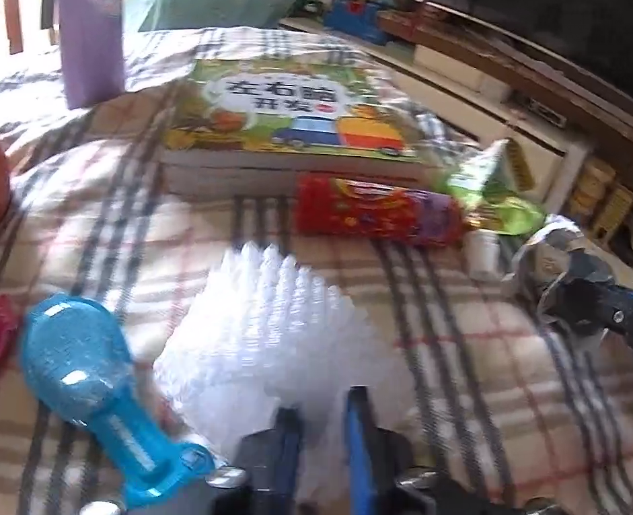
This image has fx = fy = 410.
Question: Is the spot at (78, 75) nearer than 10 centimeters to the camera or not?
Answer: no

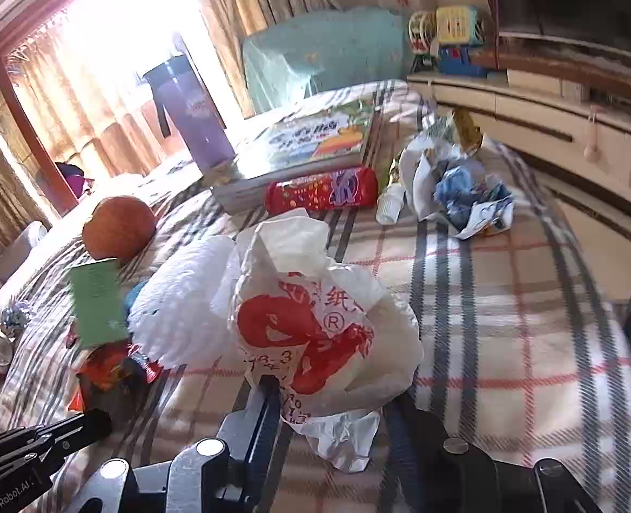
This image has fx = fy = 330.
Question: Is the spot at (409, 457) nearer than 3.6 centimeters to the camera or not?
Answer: no

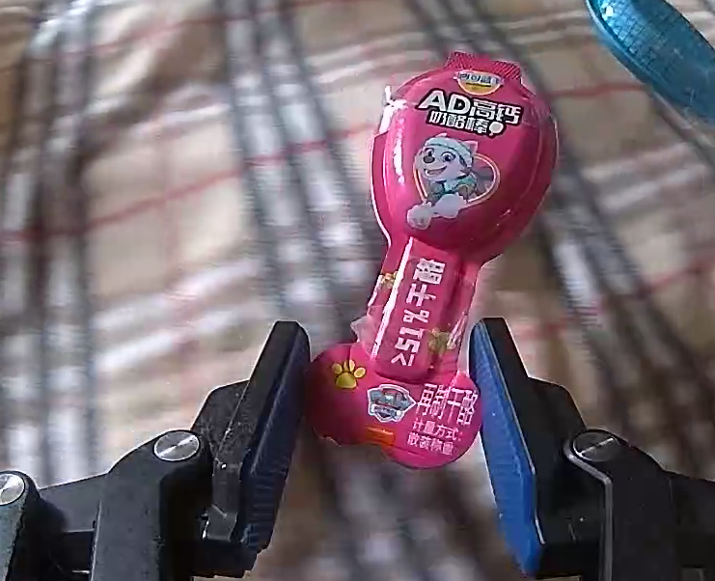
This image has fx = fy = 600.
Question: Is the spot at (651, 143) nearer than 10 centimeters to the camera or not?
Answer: no

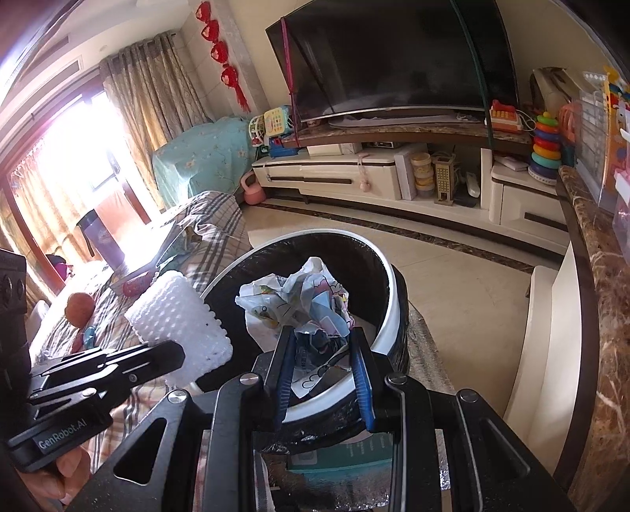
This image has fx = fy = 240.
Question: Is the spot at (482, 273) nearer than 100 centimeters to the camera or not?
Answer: yes

